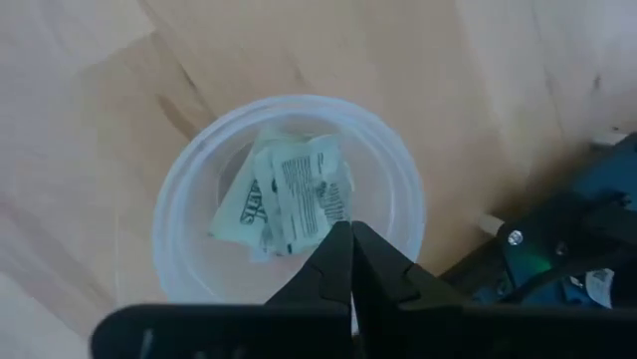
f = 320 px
What's the extra depth of pixel (516, 165) beyond pixel (2, 143) (inches)?
Answer: 3 inches
What's the extra depth of pixel (603, 33) beyond pixel (36, 257) (inches)?
Answer: 2 inches
How far does pixel (591, 74) sit from pixel (516, 165) (inches)?
Answer: 3 inches
What's the depth of pixel (591, 74) in this frame (inches)?
Answer: 8 inches
